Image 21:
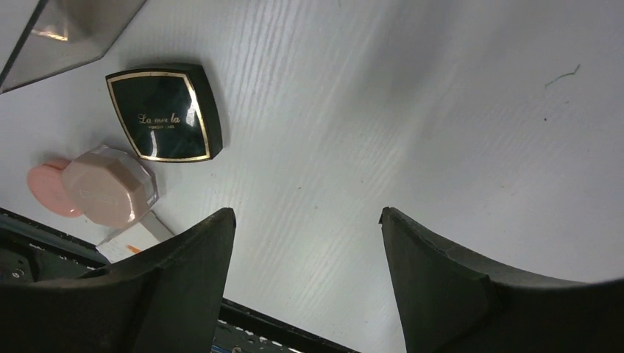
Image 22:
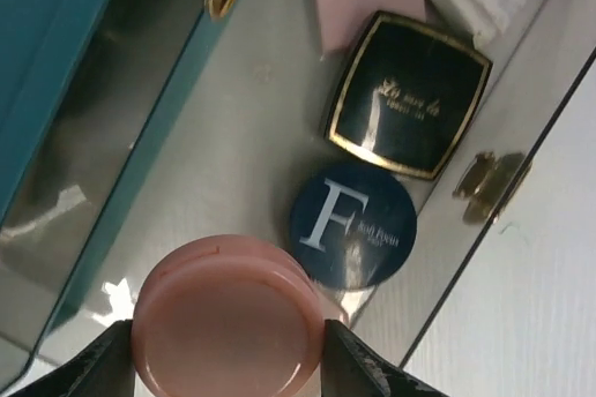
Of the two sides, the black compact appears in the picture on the right.
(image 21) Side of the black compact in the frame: left.
